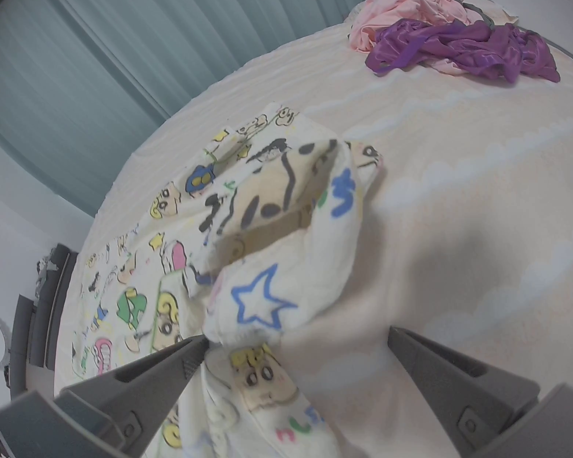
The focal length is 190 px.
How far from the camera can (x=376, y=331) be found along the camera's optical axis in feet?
0.245

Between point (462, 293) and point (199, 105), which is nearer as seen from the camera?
point (462, 293)

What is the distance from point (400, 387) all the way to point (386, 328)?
28 mm

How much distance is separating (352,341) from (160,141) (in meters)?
0.804

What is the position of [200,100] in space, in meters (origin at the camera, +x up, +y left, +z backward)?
(0.547, 0.365, -0.681)

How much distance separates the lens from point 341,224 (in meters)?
0.069

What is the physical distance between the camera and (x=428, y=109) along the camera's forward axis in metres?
0.126

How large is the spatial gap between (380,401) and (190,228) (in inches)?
7.02

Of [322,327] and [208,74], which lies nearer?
[322,327]

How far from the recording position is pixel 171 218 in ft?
0.578

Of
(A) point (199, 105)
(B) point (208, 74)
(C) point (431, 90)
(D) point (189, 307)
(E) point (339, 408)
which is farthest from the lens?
(B) point (208, 74)

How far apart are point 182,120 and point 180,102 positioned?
2.553 feet

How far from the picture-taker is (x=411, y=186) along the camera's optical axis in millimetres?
101

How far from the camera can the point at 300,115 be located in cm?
18.5

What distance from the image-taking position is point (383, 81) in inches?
6.93

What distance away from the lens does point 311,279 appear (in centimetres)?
7.4

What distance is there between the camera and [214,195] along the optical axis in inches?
6.37

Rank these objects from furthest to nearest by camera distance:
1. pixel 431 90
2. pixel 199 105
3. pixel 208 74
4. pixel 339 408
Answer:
pixel 208 74, pixel 199 105, pixel 431 90, pixel 339 408

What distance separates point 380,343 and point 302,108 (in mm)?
243

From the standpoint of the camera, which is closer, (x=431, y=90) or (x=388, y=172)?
(x=388, y=172)

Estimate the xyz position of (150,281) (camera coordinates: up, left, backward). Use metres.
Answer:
(-0.047, 0.128, -0.152)

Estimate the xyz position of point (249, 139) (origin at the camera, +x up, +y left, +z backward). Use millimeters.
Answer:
(106, 44, -212)

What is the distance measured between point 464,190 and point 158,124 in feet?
5.484
